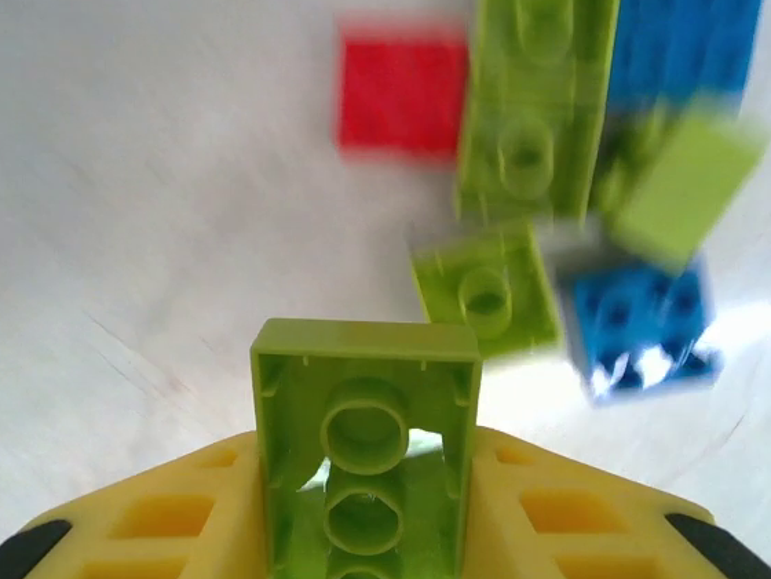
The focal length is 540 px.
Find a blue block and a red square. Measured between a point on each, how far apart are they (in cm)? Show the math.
Blue block: at (640, 324), depth: about 13.5 cm
Red square: at (402, 93), depth: about 13.5 cm
Gap in the image plane: about 8.3 cm
Depth gap = 13.5 - 13.5 = 0.0 cm
Straight-line distance = sqrt(gap in the image plane^2 + depth gap^2) = sqrt(8.3^2 + 0.0^2) = 8.3 cm
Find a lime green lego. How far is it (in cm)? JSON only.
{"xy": [365, 400], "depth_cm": 7.6}
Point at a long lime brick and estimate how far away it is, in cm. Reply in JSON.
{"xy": [540, 69], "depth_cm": 12.8}
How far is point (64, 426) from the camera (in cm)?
18.2
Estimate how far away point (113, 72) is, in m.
0.162
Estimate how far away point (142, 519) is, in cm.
6.8
